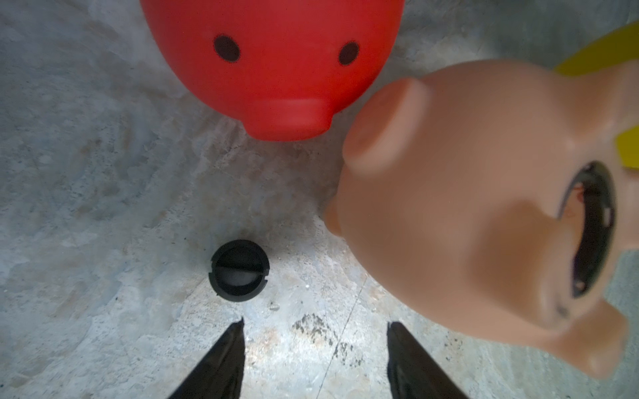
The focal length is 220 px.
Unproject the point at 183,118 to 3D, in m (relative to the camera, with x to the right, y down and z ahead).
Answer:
(-0.080, -0.049, 0.135)

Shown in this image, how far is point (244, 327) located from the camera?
0.145m

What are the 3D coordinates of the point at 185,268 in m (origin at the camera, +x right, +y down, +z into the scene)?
(-0.080, 0.037, 0.138)

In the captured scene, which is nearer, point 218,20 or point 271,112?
point 218,20

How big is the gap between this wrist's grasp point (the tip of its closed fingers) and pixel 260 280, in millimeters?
56

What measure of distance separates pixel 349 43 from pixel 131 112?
133 mm

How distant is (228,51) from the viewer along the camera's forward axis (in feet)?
0.215

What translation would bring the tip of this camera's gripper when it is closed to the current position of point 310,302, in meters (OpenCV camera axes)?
(-0.003, 0.012, 0.057)

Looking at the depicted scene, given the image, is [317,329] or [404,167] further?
[317,329]

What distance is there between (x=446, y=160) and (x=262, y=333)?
14.2 centimetres

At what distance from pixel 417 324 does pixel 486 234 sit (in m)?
0.128

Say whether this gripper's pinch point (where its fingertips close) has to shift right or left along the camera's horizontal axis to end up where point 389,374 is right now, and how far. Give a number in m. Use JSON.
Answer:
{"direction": "right", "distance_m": 0.031}

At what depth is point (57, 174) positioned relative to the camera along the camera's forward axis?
12.5 cm

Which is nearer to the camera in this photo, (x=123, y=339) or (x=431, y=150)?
(x=431, y=150)

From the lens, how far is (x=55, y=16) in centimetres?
12.3

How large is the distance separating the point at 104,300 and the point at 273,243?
10.2 cm

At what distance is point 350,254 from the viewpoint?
0.158 meters

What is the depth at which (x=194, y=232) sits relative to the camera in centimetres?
13.9

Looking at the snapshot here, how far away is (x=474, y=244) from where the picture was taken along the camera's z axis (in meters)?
0.071

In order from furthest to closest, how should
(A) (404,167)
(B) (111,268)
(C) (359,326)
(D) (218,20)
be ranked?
(C) (359,326) → (B) (111,268) → (A) (404,167) → (D) (218,20)

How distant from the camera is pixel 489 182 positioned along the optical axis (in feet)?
0.225

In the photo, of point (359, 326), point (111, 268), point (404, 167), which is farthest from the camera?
point (359, 326)

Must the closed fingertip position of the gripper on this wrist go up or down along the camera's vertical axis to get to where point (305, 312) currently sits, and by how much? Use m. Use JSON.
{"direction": "down", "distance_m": 0.019}

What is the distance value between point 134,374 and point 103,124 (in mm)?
140

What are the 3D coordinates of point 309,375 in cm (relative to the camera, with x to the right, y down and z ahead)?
(-0.3, 11.1, 15.4)

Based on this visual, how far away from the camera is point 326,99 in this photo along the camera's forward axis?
84 millimetres

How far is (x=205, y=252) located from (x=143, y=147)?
69mm
